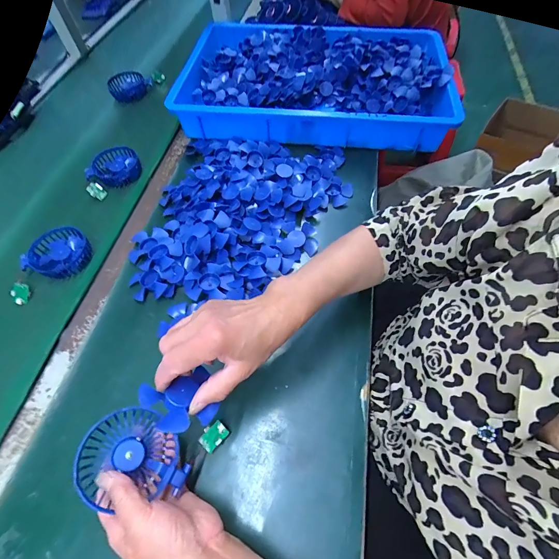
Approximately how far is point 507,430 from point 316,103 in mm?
714

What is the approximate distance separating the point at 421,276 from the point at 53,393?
19.69 inches

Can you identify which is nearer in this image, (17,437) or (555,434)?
(555,434)

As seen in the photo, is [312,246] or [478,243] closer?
[478,243]

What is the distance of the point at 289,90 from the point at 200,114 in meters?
0.199

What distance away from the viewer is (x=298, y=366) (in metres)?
0.423

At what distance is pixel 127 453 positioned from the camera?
1.026 feet

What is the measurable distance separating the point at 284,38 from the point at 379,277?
674 millimetres

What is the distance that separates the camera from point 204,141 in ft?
2.166

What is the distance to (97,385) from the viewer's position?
0.411 metres

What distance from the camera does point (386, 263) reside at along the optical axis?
1.235 feet

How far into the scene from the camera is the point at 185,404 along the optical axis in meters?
0.280

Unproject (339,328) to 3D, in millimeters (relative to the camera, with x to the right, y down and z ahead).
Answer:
(88, 71, 448)

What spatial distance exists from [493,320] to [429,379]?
7.8 centimetres

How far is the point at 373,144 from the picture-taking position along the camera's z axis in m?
0.620

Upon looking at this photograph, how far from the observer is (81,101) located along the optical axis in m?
0.772

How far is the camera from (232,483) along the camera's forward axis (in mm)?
352

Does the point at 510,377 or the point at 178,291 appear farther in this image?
the point at 178,291

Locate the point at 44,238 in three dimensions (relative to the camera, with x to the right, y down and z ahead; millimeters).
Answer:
(-395, -69, 516)

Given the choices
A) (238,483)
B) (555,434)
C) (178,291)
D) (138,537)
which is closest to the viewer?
(555,434)

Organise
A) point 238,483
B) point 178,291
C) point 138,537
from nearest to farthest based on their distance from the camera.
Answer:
point 138,537 → point 238,483 → point 178,291

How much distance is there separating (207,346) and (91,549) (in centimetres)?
27.8

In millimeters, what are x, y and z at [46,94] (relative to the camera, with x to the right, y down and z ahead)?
(-588, -467, 775)
